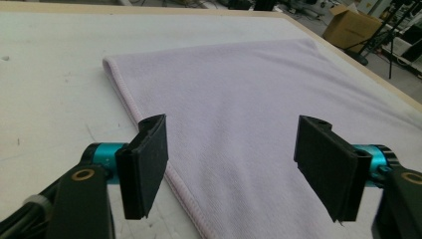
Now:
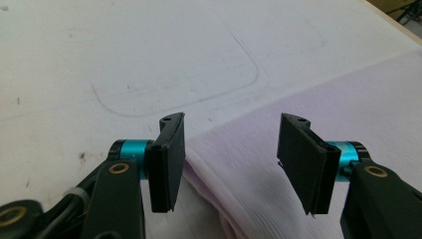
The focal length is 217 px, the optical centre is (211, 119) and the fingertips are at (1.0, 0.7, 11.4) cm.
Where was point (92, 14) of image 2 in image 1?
[85, 61]
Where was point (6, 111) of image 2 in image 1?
[7, 151]
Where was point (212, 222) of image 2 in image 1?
out of view
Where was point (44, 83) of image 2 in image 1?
[42, 124]
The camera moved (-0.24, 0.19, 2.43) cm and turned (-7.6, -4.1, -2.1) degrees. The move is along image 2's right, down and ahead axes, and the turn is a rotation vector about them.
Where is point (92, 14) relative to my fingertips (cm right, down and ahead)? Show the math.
Match in image 1: (85, 61)
Lens distortion: small
Corrected for the turn = (85, 61) rotated by (7.6, 4.1, 2.1) degrees = (102, 27)
Parallax in y = 27 - 14 = 13 px
Pixels from centre = 27 - 119 = -92 px
Depth = (focal length · move down - pixels from centre · move ahead) / parallax = (217 · 0.19 - (-92) · 2.43) / 13 = (41.23 - (-223.56)) / 13 = 264.79 / 13 = 20.4 cm
Right of the camera ≈ -11.3 cm
Down from the camera ≈ -10.0 cm
From the fingertips = (right, down, depth) - fingertips = (-11.3, -10.0, 20.4) - (1.0, 0.7, 11.4) = (-12.3, -10.7, 9.0) cm
Would closing now pinch that exact spot? no
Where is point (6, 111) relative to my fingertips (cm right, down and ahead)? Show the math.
Match in image 1: (7, 151)
Lens distortion: small
Corrected for the turn = (7, 151) rotated by (7.6, 4.1, 2.1) degrees = (35, 114)
Parallax in x = 35 - 6 = 29 px
Pixels from centre = 35 - 211 = -176 px
Depth = (focal length · move right - pixels from centre · move ahead) / parallax = (217 · (-0.24) - (-176) · 2.43) / 29 = (-52.08 - (-427.68)) / 29 = 375.6 / 29 = 13.0 cm
Right of the camera = (x - centre x) · depth / focal length = (6 - 211) · 13.0 / 217 = -12.3 cm
Down from the camera = (y - centre y) · depth / focal length = (111 - 119) · 13.0 / 217 = -0.5 cm
From the fingertips = (right, down, depth) - fingertips = (-12.3, -0.5, 13.0) - (1.0, 0.7, 11.4) = (-13.3, -1.2, 1.6) cm
Would closing now pinch that exact spot? no
